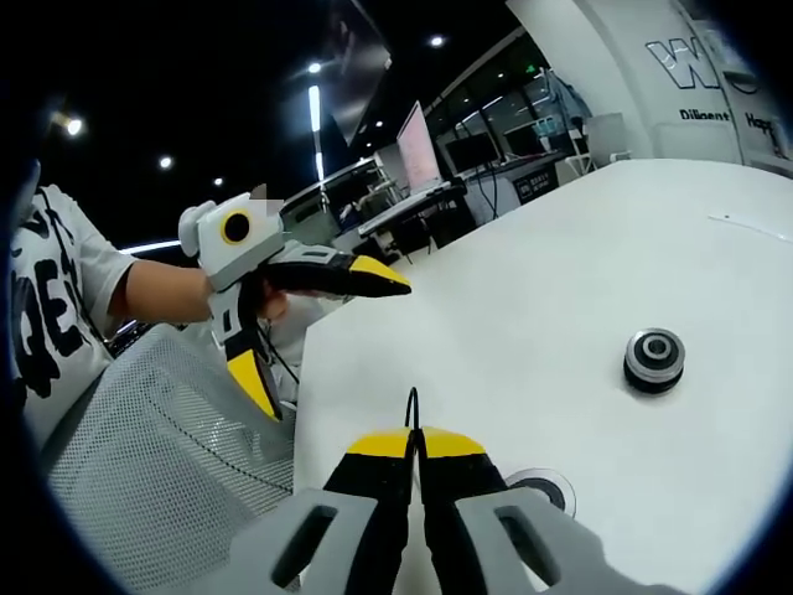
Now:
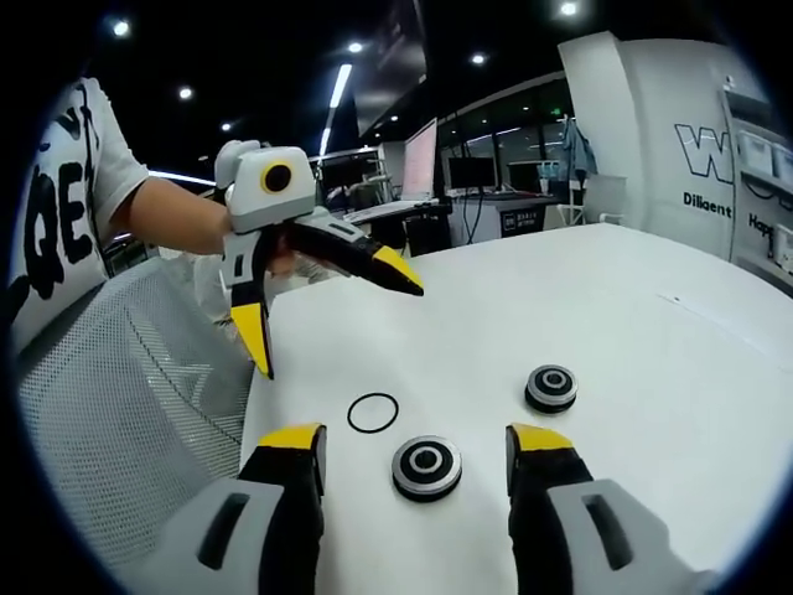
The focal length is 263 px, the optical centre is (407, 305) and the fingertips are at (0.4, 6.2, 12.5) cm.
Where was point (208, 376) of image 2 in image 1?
[243, 433]
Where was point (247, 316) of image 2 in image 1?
[243, 366]
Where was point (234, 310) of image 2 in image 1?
[230, 364]
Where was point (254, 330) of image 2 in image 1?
[253, 378]
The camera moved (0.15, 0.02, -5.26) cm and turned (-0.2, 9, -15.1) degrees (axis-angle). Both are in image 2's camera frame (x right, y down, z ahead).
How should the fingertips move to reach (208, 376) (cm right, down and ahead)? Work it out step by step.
Match in image 1: (243, 433)
Lens distortion: large, but it mostly cancels out here
Without the rotation = (243, 433) rotated by (0.2, -9, 15.1) degrees = (146, 390)
Shift in x = 146 - 208 = -62 px
Pixels from centre = 146 - 407 = -261 px
Depth = (focal length × move right - pixels from centre × move ahead) / shift = (263 × 0.15 - (-261) × (-5.26)) / (-62) = (39.45 - 1372.86) / (-62) = -1333.41 / (-62) = 21.5 cm
Right of the camera ≈ -21.2 cm
Down from the camera ≈ 7.6 cm
From the fingertips = (right, down, depth) - fingertips = (-21.2, 7.6, 21.5) - (0.4, 6.2, 12.5) = (-21.6, 1.4, 9.0) cm
Is that point where the fingertips would close? no
